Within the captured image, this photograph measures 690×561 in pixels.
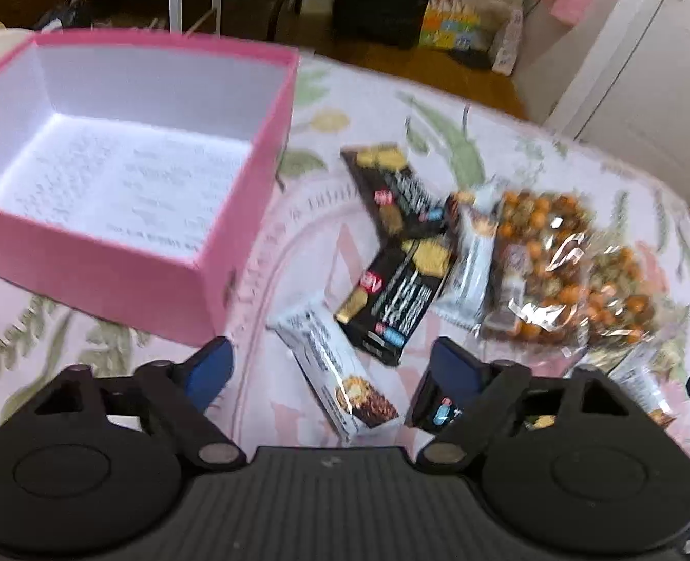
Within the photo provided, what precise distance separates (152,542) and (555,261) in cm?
31.0

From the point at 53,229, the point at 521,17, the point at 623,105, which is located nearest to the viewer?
the point at 53,229

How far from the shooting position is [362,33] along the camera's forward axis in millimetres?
1289

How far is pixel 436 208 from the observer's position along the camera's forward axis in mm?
308

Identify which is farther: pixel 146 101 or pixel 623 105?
pixel 623 105

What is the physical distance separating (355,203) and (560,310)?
19.0 cm

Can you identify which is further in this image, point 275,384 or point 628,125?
point 628,125

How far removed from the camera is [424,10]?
1187 millimetres

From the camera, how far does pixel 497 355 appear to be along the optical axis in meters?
0.277

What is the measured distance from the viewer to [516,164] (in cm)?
39.9

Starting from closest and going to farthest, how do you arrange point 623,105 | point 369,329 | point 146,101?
point 369,329 → point 146,101 → point 623,105

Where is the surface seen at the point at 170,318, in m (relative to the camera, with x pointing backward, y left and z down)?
(-0.198, 0.097, 0.022)

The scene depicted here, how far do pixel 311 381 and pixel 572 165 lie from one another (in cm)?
43.8

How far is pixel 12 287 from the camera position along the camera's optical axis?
21.4cm

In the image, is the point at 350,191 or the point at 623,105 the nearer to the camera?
the point at 350,191

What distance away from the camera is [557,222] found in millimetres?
284

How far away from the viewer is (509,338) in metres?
0.274

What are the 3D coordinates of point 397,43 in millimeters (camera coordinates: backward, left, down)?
(-1329, -223, -949)

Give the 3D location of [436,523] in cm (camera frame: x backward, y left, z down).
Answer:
(-4.4, -1.3, 3.4)

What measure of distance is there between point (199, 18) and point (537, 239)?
4.048ft

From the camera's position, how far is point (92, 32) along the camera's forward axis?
0.228m

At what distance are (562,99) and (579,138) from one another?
0.187 meters

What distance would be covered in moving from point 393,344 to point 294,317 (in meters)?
0.068
